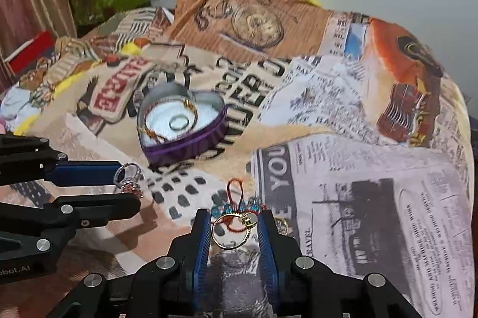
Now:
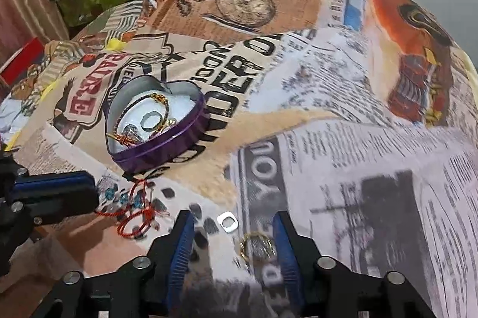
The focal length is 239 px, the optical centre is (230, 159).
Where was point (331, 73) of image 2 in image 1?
[331, 97]
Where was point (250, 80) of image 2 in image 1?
[263, 97]
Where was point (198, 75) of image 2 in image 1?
[217, 87]
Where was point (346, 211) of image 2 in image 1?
[339, 204]
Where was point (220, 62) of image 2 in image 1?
[236, 79]
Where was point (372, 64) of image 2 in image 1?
[367, 91]
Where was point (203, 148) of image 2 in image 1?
[223, 150]
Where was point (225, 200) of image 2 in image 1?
[246, 189]
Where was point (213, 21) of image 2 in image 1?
[227, 38]
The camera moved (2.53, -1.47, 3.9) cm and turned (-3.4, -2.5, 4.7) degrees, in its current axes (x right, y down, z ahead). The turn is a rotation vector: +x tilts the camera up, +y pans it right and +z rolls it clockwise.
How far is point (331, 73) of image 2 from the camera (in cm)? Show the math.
Same point in image 1: (331, 97)
Lens distortion: too large to triangulate
Depth by eye ≈ 25.1 cm
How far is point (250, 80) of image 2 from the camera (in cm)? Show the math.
Same point in image 1: (263, 97)
Lens distortion: small
With the camera's turn undone = (263, 97) rotated by (3.4, 2.5, -4.7) degrees = (268, 78)
Shift in x = 268 − 250 = 18 px
Pixels from centre = 268 − 230 = 38 px
Depth = (focal length × move right − pixels from centre × move ahead) ÷ shift = (239 × 2.53 − 38 × 3.9) ÷ 18 = (604.67 − 148.2) ÷ 18 = 456.47 ÷ 18 = 25.4 cm
